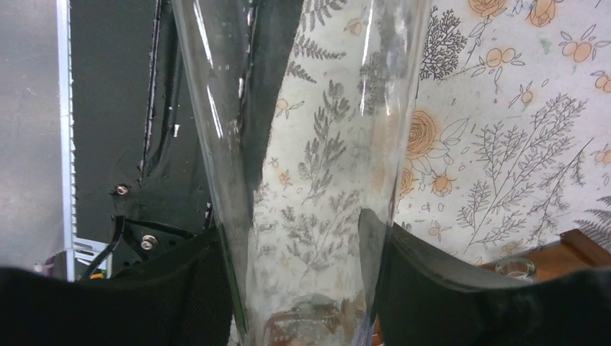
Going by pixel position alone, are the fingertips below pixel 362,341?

No.

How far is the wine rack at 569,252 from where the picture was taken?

0.273 meters.

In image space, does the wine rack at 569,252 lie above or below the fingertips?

Below.

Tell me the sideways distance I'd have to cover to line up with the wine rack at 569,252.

Right by 0.233 meters.

